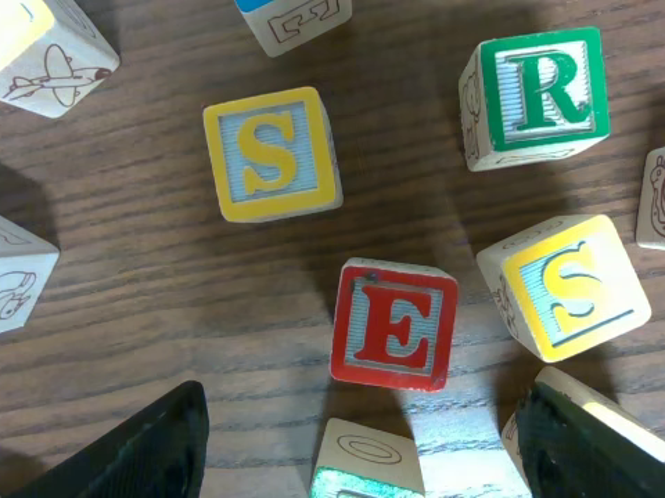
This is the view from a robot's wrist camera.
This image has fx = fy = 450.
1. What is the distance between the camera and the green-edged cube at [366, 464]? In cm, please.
About 12.3 cm from the camera.
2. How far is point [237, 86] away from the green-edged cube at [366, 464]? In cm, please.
My estimate is 12.0 cm.
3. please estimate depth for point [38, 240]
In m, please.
About 0.150 m.
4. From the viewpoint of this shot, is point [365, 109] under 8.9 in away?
Yes.
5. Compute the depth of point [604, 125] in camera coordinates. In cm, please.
The depth is 10.6 cm.
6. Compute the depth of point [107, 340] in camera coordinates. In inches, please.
I'd estimate 6.0 in.
